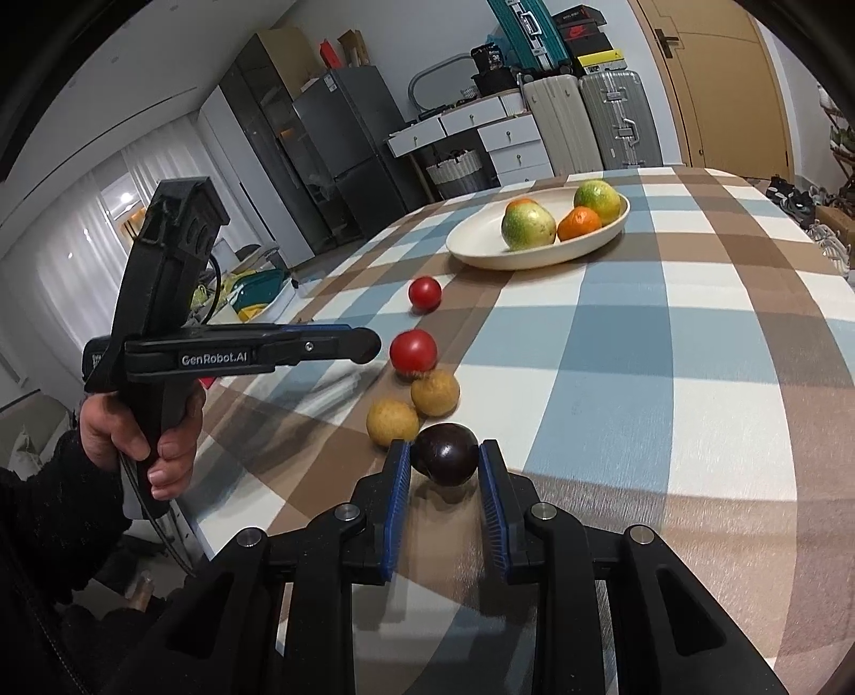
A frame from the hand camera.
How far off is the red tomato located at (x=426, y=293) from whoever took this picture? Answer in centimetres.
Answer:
27.1 centimetres
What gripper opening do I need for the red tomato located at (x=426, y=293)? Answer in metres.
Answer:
0.028 metres
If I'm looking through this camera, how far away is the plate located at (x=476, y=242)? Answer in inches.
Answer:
13.8 inches
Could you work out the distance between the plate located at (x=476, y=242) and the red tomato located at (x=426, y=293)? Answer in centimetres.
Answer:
12.4 centimetres
